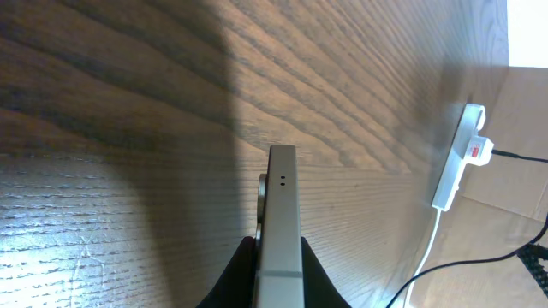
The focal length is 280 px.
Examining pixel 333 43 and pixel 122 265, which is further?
pixel 333 43

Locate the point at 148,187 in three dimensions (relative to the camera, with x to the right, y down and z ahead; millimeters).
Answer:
(-52, 13, 112)

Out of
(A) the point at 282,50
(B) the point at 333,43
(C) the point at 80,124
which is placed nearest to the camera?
(C) the point at 80,124

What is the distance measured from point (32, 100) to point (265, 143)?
0.099m

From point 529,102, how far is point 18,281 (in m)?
1.084

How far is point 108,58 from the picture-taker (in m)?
0.090

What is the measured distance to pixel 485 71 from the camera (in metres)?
0.573

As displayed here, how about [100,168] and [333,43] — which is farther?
[333,43]

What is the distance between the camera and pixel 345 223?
0.263 metres

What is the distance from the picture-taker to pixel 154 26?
0.320ft

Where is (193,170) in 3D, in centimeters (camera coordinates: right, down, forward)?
(-3.7, 0.7, 12.5)

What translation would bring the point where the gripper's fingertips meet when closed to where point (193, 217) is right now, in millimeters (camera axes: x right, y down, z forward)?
(-39, -3, 37)

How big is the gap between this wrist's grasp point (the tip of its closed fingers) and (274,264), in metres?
0.027

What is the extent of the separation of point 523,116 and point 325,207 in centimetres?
89.3

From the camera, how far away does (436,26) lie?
0.973ft

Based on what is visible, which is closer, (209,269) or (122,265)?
(122,265)

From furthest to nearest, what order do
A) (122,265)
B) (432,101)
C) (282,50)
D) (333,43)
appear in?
(432,101) → (333,43) → (282,50) → (122,265)

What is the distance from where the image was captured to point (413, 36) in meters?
0.260

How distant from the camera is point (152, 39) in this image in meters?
0.098

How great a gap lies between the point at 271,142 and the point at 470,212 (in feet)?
3.098

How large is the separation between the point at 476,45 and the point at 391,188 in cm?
31.9

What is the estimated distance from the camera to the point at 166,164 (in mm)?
115

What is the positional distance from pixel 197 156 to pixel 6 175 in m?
0.062

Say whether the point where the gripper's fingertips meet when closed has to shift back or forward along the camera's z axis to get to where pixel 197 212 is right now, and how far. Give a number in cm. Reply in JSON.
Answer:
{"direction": "forward", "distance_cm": 3.8}

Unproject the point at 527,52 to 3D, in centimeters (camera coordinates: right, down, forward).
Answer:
(65.9, -26.8, 72.3)

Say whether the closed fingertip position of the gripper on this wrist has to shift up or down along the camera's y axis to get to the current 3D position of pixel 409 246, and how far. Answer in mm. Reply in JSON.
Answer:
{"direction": "down", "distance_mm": 134}

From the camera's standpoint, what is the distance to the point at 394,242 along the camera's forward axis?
41.4 cm
